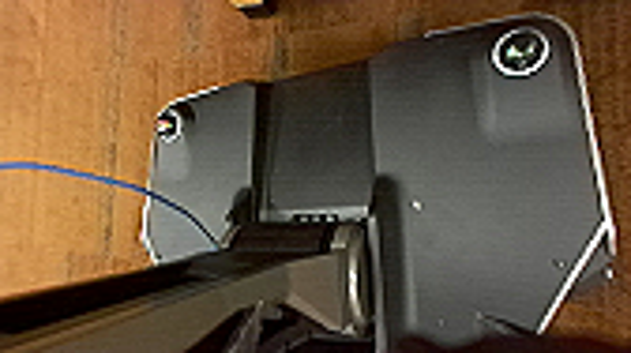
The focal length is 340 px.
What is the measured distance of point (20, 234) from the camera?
1.18 metres

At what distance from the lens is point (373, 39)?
29.14 inches

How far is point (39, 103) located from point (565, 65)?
1583mm

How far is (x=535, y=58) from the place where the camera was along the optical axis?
14.45 inches

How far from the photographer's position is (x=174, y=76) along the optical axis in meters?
0.98

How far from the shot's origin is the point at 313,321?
11.89 inches

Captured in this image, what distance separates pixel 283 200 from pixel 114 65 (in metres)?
0.93

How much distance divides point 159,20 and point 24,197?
2.565 feet

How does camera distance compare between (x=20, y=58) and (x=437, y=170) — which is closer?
(x=437, y=170)

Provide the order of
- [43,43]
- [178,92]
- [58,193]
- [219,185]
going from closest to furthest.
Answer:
[219,185], [178,92], [58,193], [43,43]

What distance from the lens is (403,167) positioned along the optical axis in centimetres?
41.3

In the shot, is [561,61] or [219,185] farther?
[219,185]

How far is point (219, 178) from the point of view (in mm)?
537

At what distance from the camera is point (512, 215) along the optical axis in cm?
36.2

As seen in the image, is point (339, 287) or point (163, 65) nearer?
point (339, 287)

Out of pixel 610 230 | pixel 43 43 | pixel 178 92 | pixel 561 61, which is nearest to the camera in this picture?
pixel 610 230

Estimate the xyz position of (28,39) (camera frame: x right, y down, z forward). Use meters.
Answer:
(-1.117, -0.535, 1.321)

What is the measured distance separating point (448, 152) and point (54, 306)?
0.39m

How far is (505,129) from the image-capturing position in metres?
0.38

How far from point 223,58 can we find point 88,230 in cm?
67.5

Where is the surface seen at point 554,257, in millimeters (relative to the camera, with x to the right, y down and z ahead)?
(238, 81, 339)

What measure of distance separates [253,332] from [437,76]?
1.239 ft

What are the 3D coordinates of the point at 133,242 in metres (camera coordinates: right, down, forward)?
(-0.516, 0.188, 0.966)
